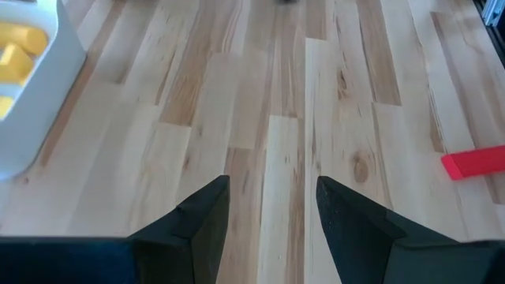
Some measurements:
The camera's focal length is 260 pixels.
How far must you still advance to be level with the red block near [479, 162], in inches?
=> about 7.0in
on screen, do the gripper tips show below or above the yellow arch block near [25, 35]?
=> below
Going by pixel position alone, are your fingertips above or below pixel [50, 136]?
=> below
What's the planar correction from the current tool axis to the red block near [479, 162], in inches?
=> 10.0in right; 2.6in down
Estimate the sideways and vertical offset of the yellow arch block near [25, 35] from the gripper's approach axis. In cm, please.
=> 27.7cm left; 7.3cm up
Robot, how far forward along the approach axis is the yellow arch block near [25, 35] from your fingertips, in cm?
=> about 22.2cm
